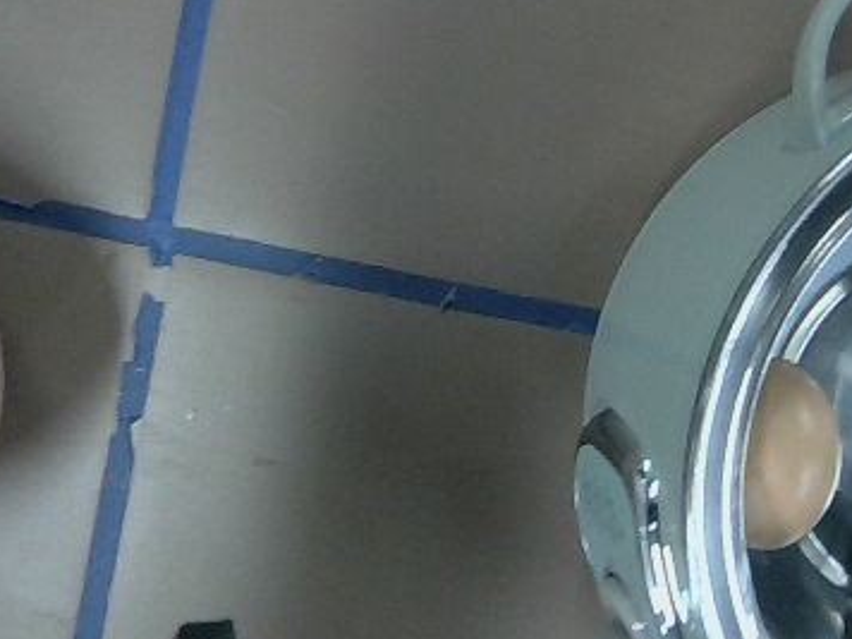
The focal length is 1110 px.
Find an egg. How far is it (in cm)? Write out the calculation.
Pixel: (793, 434)
Endpoints: (793, 364), (793, 542)
Span in pixels = 542 − 364 = 178 px
True span ≈ 5.4 cm
Depth = focal length × true span / span in pixels = 1110 × 5.4 / 178 = 33.7 cm
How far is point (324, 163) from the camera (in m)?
0.41
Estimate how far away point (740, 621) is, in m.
0.29
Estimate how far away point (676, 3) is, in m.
0.41
